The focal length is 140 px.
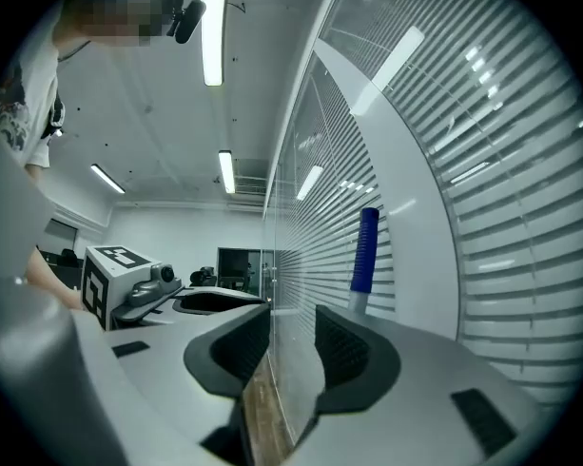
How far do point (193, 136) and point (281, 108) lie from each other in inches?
71.05

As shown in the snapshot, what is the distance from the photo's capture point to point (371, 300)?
0.763 ft

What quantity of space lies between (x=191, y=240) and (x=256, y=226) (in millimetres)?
1855

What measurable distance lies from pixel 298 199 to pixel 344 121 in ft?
1.53

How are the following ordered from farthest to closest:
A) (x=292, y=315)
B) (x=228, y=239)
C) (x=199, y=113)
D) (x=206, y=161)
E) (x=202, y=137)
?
(x=228, y=239)
(x=206, y=161)
(x=202, y=137)
(x=199, y=113)
(x=292, y=315)

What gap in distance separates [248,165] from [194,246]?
2.58 m

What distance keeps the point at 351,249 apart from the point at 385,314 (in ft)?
0.51

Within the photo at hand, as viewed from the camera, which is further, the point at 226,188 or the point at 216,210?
the point at 216,210

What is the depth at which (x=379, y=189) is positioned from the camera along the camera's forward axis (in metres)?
0.23

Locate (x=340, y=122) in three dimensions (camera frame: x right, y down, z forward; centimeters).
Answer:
(15.0, -33.5, 36.2)

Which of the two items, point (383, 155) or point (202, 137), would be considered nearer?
point (383, 155)

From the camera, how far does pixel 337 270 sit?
0.36 m

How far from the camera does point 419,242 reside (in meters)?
0.16

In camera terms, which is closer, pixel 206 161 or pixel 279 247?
pixel 279 247

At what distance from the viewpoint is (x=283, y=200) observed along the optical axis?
1177mm

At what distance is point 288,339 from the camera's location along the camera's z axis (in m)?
0.77

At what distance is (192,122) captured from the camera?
190.3 cm

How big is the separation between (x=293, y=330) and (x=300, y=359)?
6.45 inches

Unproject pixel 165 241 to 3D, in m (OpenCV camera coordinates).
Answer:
(-3.437, 0.206, 3.151)

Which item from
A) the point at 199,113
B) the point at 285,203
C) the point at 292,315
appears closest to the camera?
the point at 292,315

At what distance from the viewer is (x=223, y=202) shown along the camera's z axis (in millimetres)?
3667

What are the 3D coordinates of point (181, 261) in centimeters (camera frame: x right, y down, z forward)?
(-292.6, 73.6, 321.8)

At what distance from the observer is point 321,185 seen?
1.591 feet
